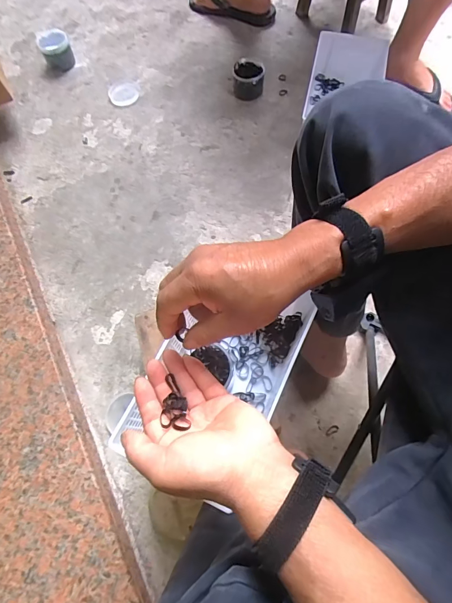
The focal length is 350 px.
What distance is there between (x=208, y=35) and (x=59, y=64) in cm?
44.2

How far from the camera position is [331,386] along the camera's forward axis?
0.680m

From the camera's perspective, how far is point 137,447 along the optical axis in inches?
11.08

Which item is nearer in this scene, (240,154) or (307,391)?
(307,391)

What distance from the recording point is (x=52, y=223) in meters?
0.851

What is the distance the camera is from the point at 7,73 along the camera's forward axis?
1.042 meters

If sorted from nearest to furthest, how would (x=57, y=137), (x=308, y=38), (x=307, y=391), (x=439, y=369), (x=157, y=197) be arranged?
(x=439, y=369), (x=307, y=391), (x=157, y=197), (x=57, y=137), (x=308, y=38)

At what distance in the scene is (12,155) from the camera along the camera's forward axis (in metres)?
0.937

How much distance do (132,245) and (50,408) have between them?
1.270 ft

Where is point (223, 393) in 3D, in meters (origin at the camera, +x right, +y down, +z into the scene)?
(-0.002, 0.088, 0.333)

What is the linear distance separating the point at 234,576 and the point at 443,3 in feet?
3.442

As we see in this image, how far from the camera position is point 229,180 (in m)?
0.869

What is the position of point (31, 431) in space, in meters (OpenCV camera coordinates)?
(-0.345, 0.230, 0.621)

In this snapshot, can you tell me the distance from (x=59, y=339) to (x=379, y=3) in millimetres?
1310

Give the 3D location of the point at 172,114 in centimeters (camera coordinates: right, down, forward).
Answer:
(-14.6, -50.5, 94.6)

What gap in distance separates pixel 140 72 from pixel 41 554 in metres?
1.158

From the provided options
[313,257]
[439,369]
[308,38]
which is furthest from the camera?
[308,38]

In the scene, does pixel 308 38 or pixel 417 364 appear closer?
pixel 417 364

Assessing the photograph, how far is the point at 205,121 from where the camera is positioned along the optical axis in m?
0.943

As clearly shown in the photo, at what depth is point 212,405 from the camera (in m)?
0.325

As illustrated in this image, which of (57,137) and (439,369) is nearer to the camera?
(439,369)

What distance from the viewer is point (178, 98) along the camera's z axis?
3.178 ft

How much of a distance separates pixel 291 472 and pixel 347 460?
0.962 feet
